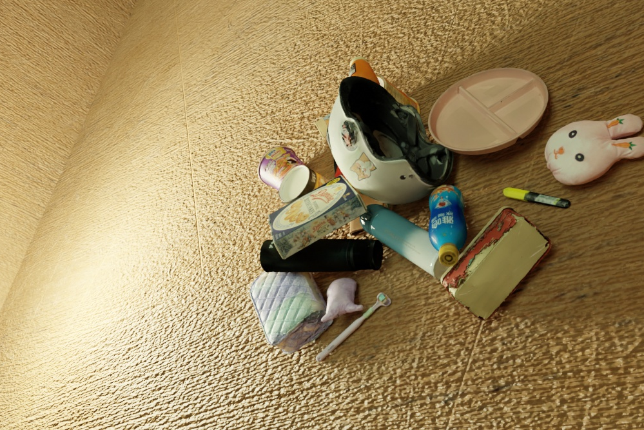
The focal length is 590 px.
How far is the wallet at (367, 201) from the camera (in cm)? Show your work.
Edges: (368, 196), (354, 235)
True span across the line of sight: about 8.7 cm
Apparent span = sqrt((368 - 354)^2 + (235 - 196)^2) = 41 px
Distance = focal length * true span / apparent span = 590 * 8.7 / 41 = 125.2 cm
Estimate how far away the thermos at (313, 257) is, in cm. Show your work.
Edges: (259, 255), (382, 255)
True span across the line of sight: about 24.7 cm
Apparent span = 382 - 259 = 123 px
Distance = focal length * true span / apparent span = 590 * 24.7 / 123 = 118.5 cm
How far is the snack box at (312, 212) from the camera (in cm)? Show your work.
Edges: (272, 240), (357, 192)
True span across the line of sight: about 19.4 cm
Apparent span = sqrt((357 - 272)^2 + (240 - 192)^2) = 98 px
Distance = focal length * true span / apparent span = 590 * 19.4 / 98 = 116.8 cm
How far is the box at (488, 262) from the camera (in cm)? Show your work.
Edges: (531, 223), (459, 303)
True span across the line of sight: about 16.9 cm
Apparent span = sqrt((531 - 459)^2 + (303 - 223)^2) = 108 px
Distance = focal length * true span / apparent span = 590 * 16.9 / 108 = 92.3 cm
